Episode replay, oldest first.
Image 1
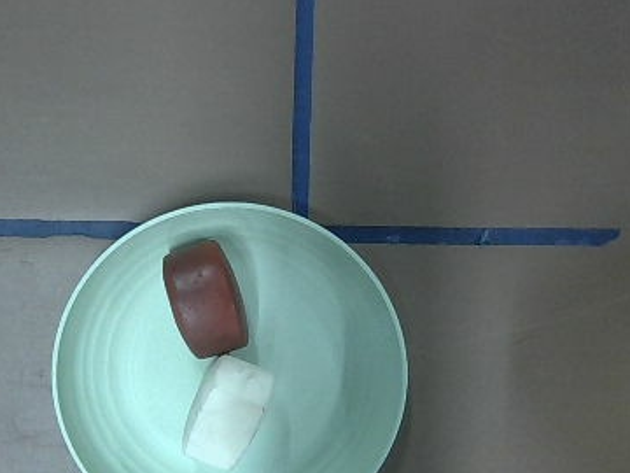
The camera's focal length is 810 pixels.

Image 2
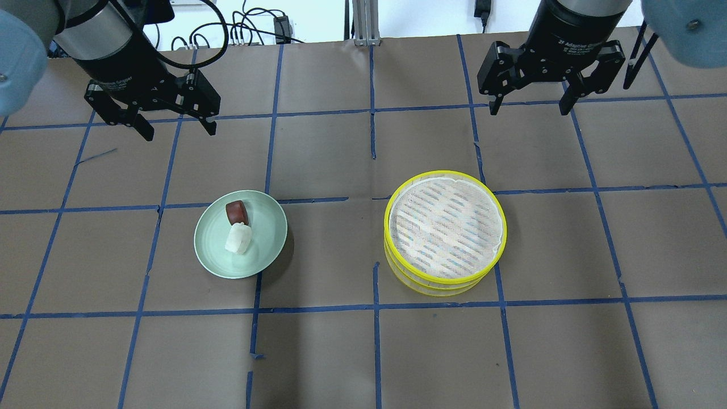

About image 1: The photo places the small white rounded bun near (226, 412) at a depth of 42.4cm.
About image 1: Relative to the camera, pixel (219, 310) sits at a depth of 43.0cm.
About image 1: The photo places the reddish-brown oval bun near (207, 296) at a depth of 42.8cm.
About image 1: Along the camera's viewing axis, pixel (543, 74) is 47.9cm out.
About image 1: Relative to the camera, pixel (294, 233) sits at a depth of 45.3cm.
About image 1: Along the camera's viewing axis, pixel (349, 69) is 46.8cm out.
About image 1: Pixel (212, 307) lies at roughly 42.9cm from the camera.
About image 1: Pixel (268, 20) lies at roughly 46.2cm from the camera.
